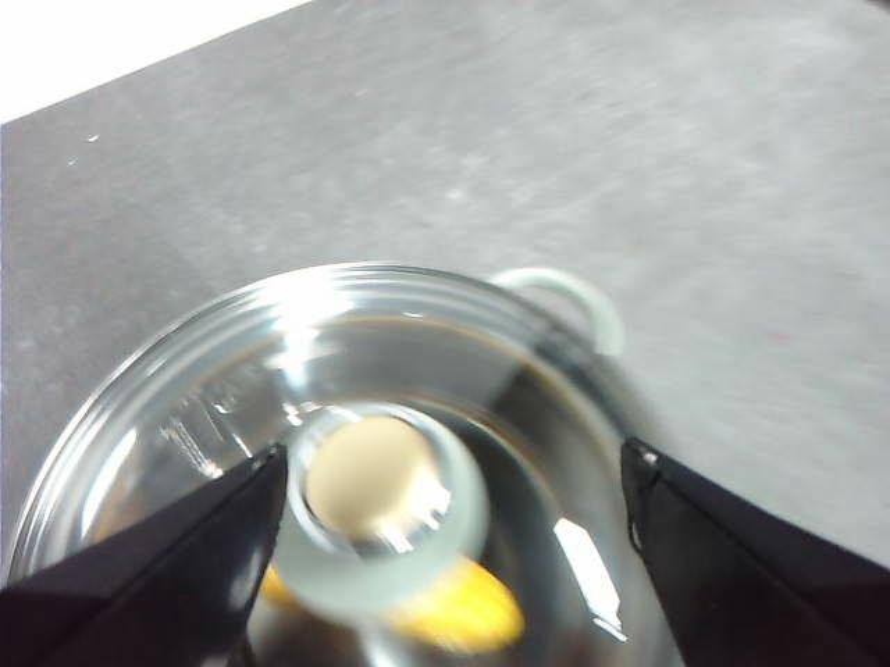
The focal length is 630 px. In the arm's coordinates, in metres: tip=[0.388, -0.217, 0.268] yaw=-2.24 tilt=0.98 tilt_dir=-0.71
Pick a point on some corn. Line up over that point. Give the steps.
Corn: pixel (466, 612)
Spot straight below the gripper: (441, 570)
Error right in the picture ~ 0.013 m
Error up in the picture ~ 0.006 m, after correcting for the viewing angle (in raw pixels, the point is below the landing spot)
Picture right, in the arm's axes = (cos(yaw), sin(yaw)) = (cos(-2.24), sin(-2.24)) = (-0.620, -0.784)
Picture up, in the arm's axes = (-sin(yaw), cos(yaw)) = (0.784, -0.620)
Move = error right * picture right + error up * picture up = 0.013 * (-0.620, -0.784) + 0.006 * (0.784, -0.620) = (-0.003, -0.014) m
Goal = tip + move = (0.388, -0.217) + (-0.003, -0.014) = (0.385, -0.231) m
Length of the move = sqrt((-0.003)**2 + (-0.014)**2) = 0.014 m
Lined up before moving (within 0.02 m)? 0.014 < 0.02, so yes
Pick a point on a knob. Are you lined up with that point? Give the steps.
Knob: pixel (377, 507)
Spot straight below the gripper: (441, 570)
Error right in the picture ~ -0.020 m
Error up in the picture ~ 0.011 m
Picture right, in the arm's axes = (cos(yaw), sin(yaw)) = (cos(-2.24), sin(-2.24)) = (-0.620, -0.784)
Picture up, in the arm's axes = (-sin(yaw), cos(yaw)) = (0.784, -0.620)
Move = error right * picture right + error up * picture up = -0.020 * (-0.620, -0.784) + 0.011 * (0.784, -0.620) = (0.021, 0.009) m
Goal = tip + move = (0.388, -0.217) + (0.021, 0.009) = (0.409, -0.208) m
Length of the move = sqrt(0.021**2 + 0.009**2) = 0.023 m
Lined up (within 0.02 m)? 0.023 >= 0.02, so no
